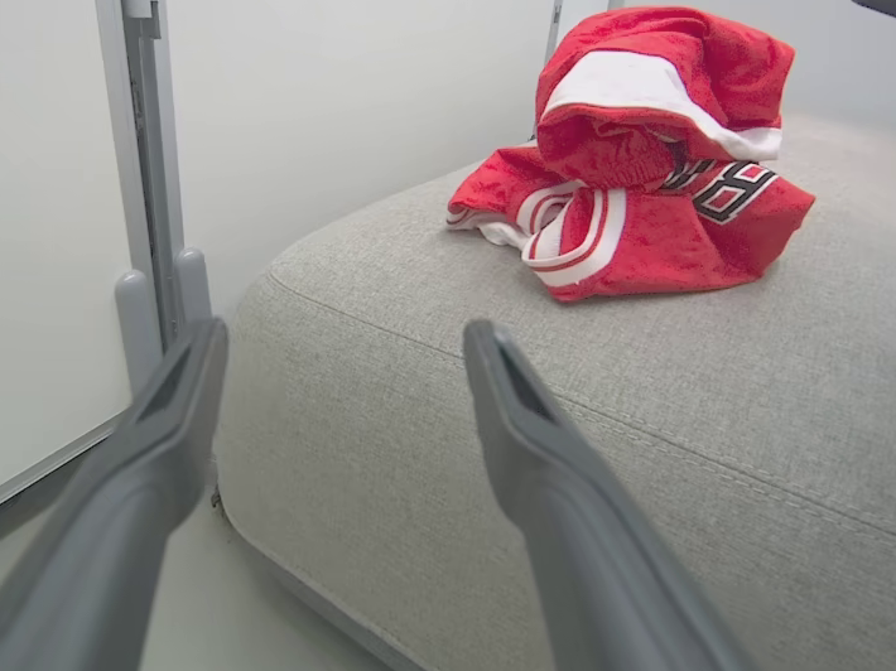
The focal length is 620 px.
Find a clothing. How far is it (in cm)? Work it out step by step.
Pixel: (637, 203)
Opposite edges: (565, 301), (748, 28)
Size in the image = √((748 − 565)² + (301 − 28)²) = 329 px
True size ≈ 19.1 cm
Depth = focal length × true size / size in the image = 620 × 19.1 / 329 = 36.0 cm
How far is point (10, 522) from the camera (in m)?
0.660
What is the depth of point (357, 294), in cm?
40.8
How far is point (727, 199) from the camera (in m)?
0.352
